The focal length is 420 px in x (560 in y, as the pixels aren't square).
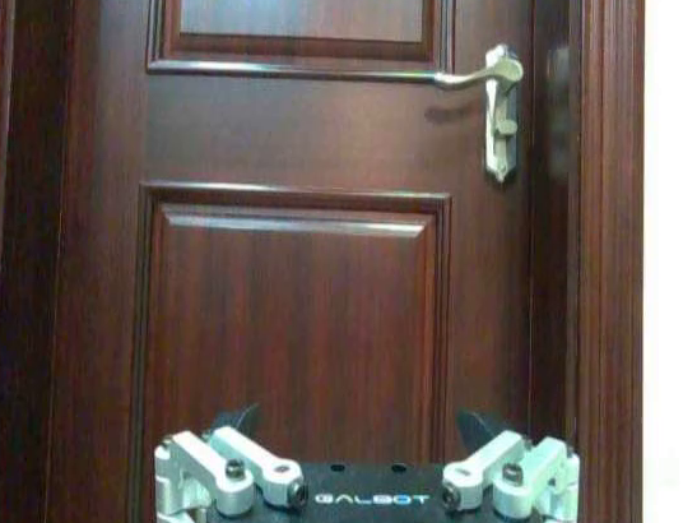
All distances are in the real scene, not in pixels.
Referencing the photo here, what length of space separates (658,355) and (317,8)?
0.561 meters

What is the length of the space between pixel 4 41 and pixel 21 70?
1.08 inches

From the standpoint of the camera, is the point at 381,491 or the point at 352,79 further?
the point at 352,79

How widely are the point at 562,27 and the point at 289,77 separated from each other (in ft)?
1.201

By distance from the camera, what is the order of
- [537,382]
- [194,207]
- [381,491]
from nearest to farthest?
[381,491] < [537,382] < [194,207]

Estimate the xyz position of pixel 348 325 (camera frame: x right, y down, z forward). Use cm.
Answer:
(0.0, 6.9, 58.9)

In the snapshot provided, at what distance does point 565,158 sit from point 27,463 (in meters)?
0.759

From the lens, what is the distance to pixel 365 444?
1.902ft

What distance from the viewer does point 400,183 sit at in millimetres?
599

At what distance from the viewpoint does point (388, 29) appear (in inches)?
24.17

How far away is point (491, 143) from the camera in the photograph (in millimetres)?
593

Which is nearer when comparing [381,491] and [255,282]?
[381,491]

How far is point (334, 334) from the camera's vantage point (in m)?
0.588

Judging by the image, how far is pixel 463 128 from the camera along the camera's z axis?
60.3 cm

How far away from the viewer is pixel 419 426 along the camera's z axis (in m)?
0.579

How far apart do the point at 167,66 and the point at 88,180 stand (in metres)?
0.171

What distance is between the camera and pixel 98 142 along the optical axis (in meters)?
0.601

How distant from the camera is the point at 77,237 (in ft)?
1.940

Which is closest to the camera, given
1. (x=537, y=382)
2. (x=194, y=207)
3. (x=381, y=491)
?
(x=381, y=491)

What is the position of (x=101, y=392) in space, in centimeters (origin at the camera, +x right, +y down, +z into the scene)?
(-35.7, 14.2, 58.0)

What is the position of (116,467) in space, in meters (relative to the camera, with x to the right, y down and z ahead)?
(-0.334, 0.222, 0.575)

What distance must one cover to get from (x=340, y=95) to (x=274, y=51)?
0.110m
